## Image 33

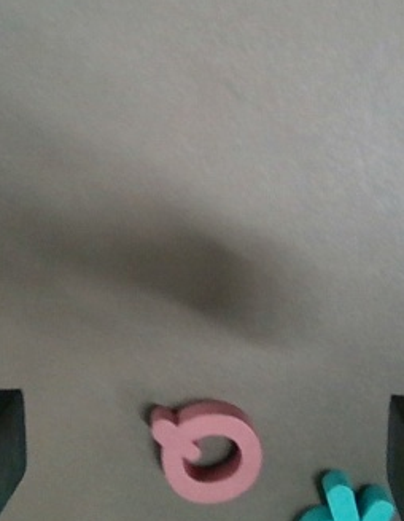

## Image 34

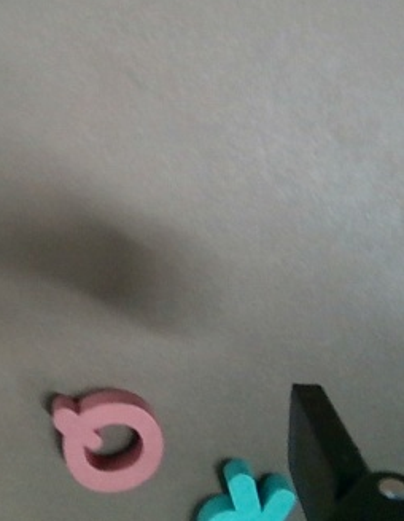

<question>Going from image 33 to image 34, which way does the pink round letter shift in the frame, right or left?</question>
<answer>Left</answer>
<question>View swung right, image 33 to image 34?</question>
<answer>Yes</answer>
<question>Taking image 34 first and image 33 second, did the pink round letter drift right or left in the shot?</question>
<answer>Right</answer>
